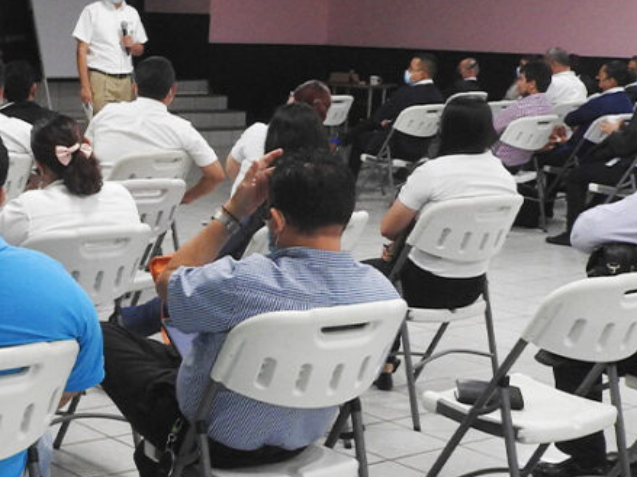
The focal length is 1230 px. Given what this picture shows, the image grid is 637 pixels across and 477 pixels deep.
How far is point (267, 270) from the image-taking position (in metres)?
2.67

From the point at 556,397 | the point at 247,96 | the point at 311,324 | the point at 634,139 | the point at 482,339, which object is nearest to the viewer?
the point at 311,324

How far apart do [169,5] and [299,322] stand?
1203cm

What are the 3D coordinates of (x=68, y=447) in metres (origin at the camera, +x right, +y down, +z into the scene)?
(-0.81, 0.68, 3.90)

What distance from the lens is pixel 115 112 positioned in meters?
5.88

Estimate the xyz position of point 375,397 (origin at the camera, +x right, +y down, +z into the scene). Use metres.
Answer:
(0.21, 0.61, 4.75)

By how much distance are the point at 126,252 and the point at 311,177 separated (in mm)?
1004

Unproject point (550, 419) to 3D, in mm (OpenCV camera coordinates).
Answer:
(584, 464, 3212)

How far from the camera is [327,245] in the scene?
2820 mm

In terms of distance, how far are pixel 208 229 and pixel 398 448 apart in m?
1.34

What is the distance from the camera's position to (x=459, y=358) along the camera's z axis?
5412 millimetres

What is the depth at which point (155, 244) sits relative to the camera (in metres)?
5.06

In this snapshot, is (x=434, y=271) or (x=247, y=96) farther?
(x=247, y=96)

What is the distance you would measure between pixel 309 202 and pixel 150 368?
0.65m

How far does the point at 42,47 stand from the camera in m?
12.9

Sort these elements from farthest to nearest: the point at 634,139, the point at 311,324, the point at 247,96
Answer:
the point at 247,96 → the point at 634,139 → the point at 311,324

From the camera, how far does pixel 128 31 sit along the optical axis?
358 inches

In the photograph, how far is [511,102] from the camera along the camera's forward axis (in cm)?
1006

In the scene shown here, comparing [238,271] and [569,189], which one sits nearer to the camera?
[238,271]

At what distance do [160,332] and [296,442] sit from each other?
978 millimetres

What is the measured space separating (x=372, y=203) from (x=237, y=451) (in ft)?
23.3

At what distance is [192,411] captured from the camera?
2.70 m

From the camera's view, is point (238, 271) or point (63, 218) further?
point (63, 218)
